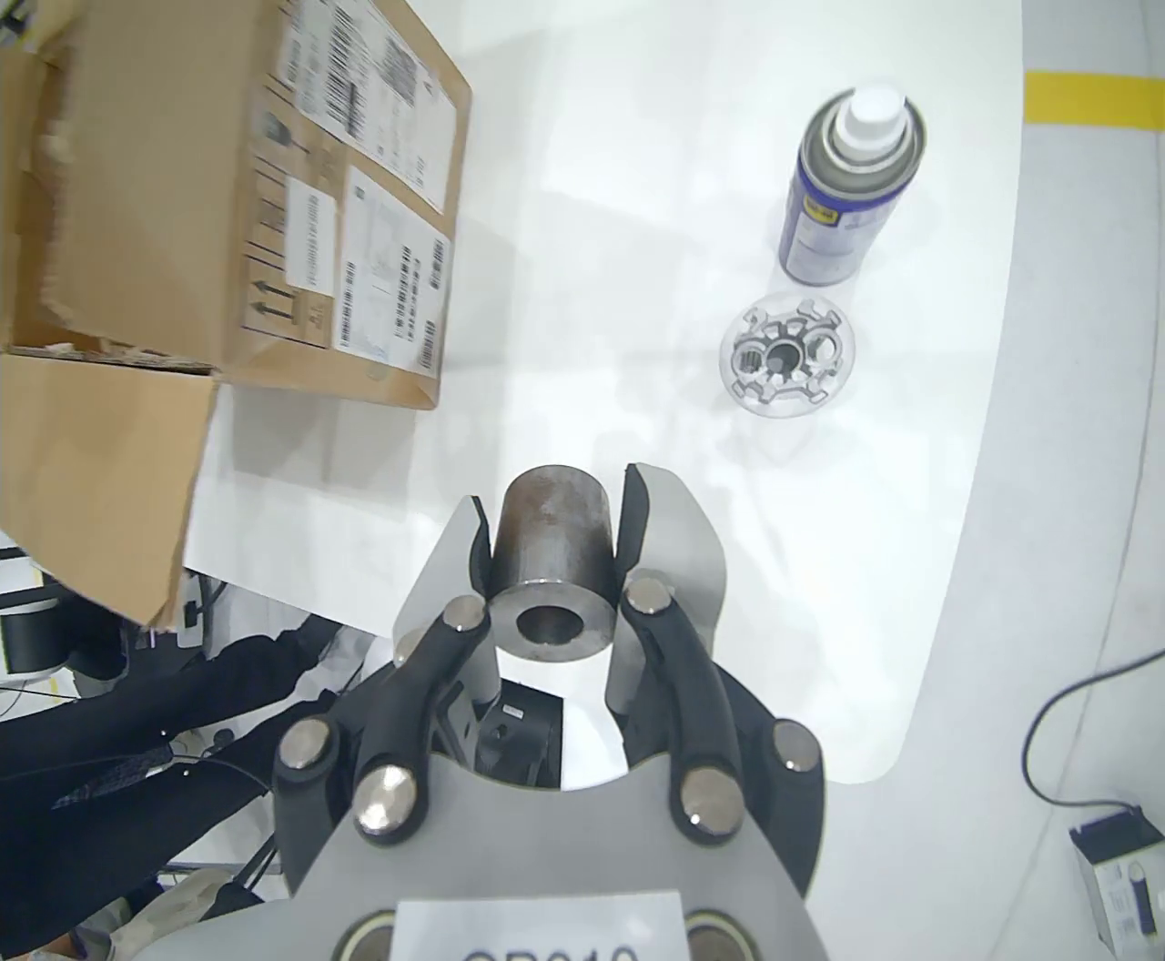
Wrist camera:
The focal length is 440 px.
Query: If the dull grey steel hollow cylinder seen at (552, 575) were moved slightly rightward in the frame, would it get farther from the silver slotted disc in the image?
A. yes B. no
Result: B. no
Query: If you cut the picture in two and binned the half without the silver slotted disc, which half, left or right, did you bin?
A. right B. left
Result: B. left
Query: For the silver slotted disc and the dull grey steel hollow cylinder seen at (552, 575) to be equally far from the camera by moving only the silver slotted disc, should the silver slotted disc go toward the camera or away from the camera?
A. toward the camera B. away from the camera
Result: A. toward the camera
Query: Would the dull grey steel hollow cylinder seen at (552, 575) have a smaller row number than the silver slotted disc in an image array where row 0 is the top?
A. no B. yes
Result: A. no
